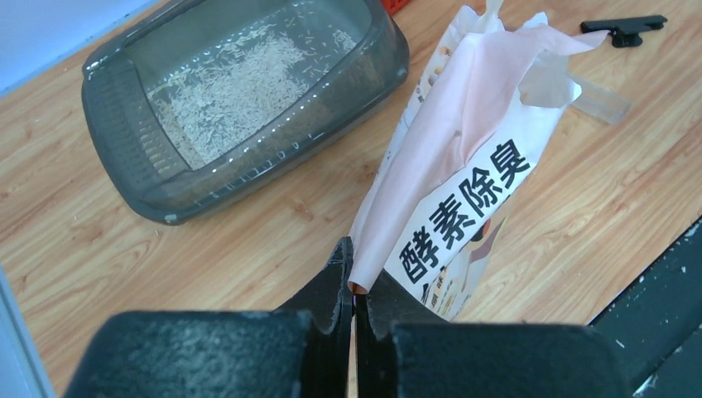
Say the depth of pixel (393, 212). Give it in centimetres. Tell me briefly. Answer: Approximately 10.3 cm.
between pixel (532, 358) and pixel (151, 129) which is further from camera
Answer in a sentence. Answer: The more distant is pixel (151, 129).
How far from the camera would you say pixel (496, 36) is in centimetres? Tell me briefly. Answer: 12.7 cm.
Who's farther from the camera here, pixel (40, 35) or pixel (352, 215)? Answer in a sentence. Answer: Pixel (40, 35) is more distant.
